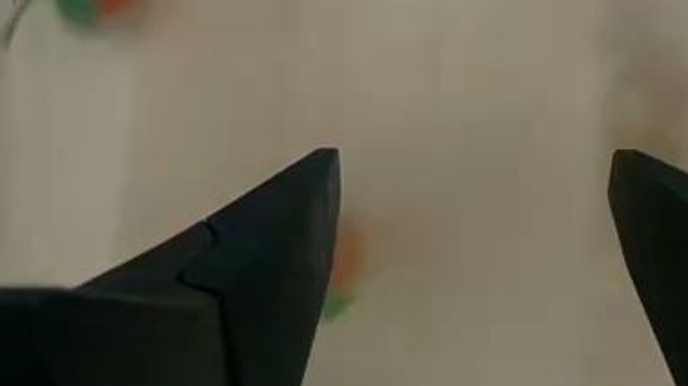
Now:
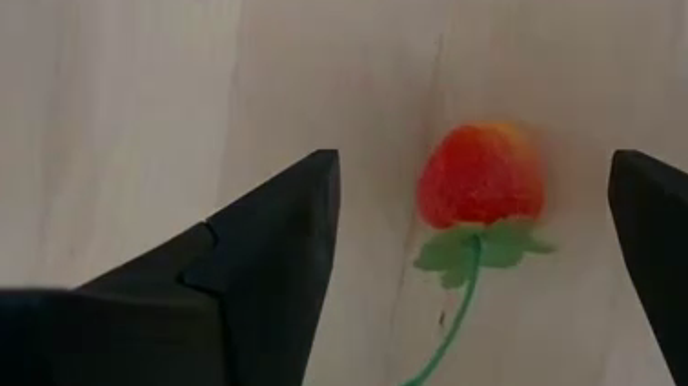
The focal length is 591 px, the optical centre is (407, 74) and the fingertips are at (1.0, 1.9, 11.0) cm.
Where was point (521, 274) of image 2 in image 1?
[345, 328]
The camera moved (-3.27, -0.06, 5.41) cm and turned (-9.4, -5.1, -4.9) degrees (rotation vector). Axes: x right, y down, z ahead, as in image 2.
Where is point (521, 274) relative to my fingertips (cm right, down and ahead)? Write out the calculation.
In image 1: (345, 328)
Lens distortion: small
Corrected for the turn = (345, 328) rotated by (9.4, 5.1, 4.9) degrees = (384, 215)
Shift in x = 384 − 521 = -137 px
Pixels from centre = 384 − 407 = -23 px
Depth = (focal length × move right − pixels from centre × move ahead) / shift = (591 × (-3.27) − (-23) × 5.41) / (-137) = (-1932.57 − (-124.43)) / (-137) = -1808.14 / (-137) = 13.2 cm
Right of the camera = (x − centre x) × depth / focal length = (521 − 407) × 13.2 / 591 = 2.5 cm
Down from the camera = (y − centre y) × depth / focal length = (274 − 74) × 13.2 / 591 = 4.5 cm
Offset = (right, down, depth) − fingertips = (2.5, 4.5, 13.2) − (1.0, 1.9, 11.0) = (1.5, 2.6, 2.2) cm
Between the fingers? no
